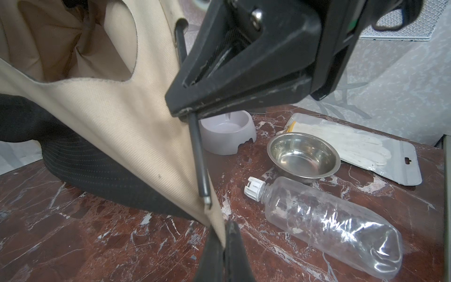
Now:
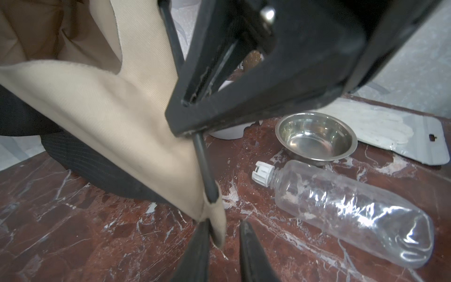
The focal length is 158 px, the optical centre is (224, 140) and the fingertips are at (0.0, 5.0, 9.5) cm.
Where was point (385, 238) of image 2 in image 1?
[362, 251]
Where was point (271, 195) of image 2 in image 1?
[261, 210]
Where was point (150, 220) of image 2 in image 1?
[144, 231]
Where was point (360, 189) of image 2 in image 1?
[340, 205]
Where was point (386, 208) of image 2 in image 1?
[362, 223]
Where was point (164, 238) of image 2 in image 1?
[157, 249]
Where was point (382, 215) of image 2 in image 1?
[358, 229]
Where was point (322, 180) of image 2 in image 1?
[308, 196]
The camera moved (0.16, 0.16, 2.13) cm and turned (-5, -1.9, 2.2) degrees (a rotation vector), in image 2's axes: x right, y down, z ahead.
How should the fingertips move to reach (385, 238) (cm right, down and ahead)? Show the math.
Match in image 1: (362, 251)
Lens distortion: small
With the camera's turn undone = (362, 251) rotated by (5, 1.9, -2.2) degrees = (367, 229)
Disparity in x = 367 - 385 = -18 px
Pixels from centre = 367 - 224 = 143 px
Depth = (focal length * move right - pixels from centre * move ahead) / disparity = (158 * 0.16 - 143 * 2.13) / (-18) = (25.28 - 304.59) / (-18) = -279.31 / (-18) = 15.5 cm
Right of the camera: about 15.8 cm
Down from the camera: about 9.0 cm
From the fingertips = (right, down, depth) - fingertips = (15.8, 9.0, 15.5) - (0.0, 5.0, 9.5) = (15.8, 4.0, 6.0) cm
Is that point where the fingertips would close? no
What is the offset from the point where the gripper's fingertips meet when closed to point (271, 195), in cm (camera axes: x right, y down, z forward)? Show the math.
Match in image 1: (261, 210)
Lens distortion: small
With the camera's turn undone = (261, 210) rotated by (5, 1.9, -2.2) degrees = (268, 193)
Disparity in x = 268 - 271 = -3 px, too small to triangulate
Estimated depth: about 26.0 cm
Right of the camera: about 7.7 cm
Down from the camera: about 8.6 cm
From the fingertips = (right, down, depth) - fingertips = (7.7, 8.6, 26.0) - (0.0, 5.0, 9.5) = (7.7, 3.6, 16.5) cm
Is that point where the fingertips would close? no
